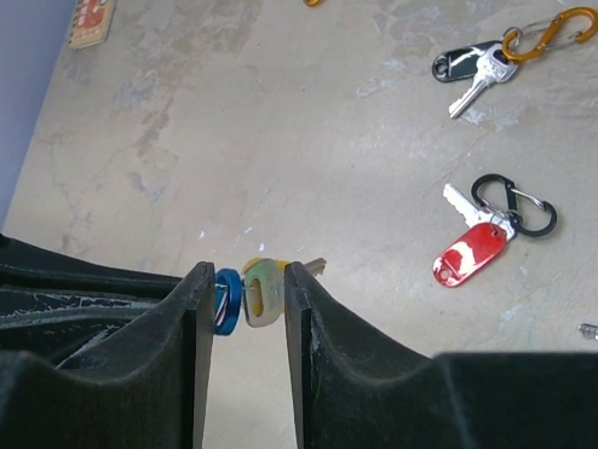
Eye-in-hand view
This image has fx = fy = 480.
Suppose a hand presses on the camera-view right side of the black carabiner located at (x=512, y=191) and shoves it sideways; will the black carabiner located at (x=512, y=191) go away from the gripper or toward the gripper? -> toward the gripper
If rows were numbered upward starting from the bottom edge, which of the orange carabiner located at (x=550, y=27) or the black carabiner located at (x=512, y=191) would be in a higher-numbered row? -> the orange carabiner
If one sentence says the black carabiner located at (x=512, y=191) is not left of centre and another says the black carabiner located at (x=512, y=191) is not right of centre, which sentence is wrong, the first or the second? -> the second
After applying np.flipud to the image, which would appear higher, the black carabiner located at (x=512, y=191) or the orange carabiner located at (x=550, y=27)? -> the black carabiner
